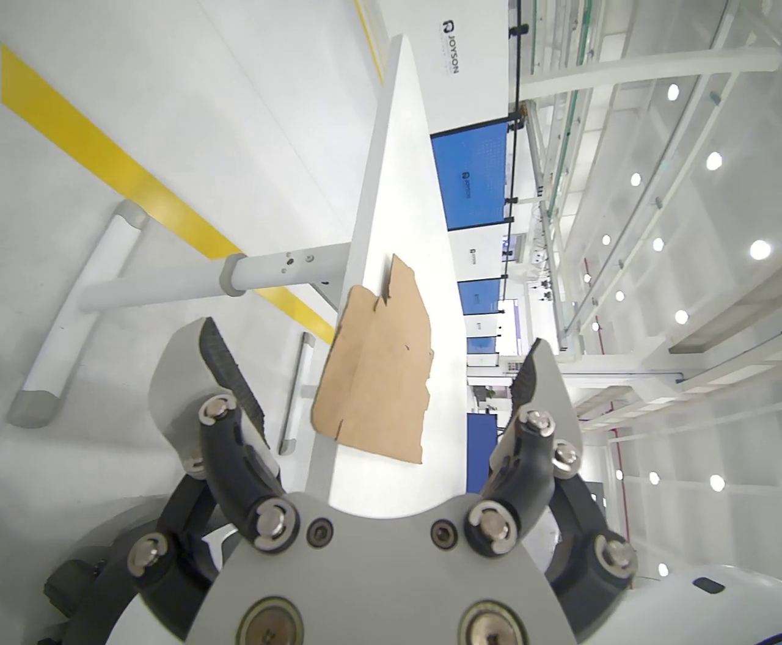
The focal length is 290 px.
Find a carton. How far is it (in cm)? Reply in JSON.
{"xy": [379, 366], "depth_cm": 21.1}
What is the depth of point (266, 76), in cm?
112.5
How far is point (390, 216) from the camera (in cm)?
24.8
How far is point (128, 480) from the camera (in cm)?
65.0
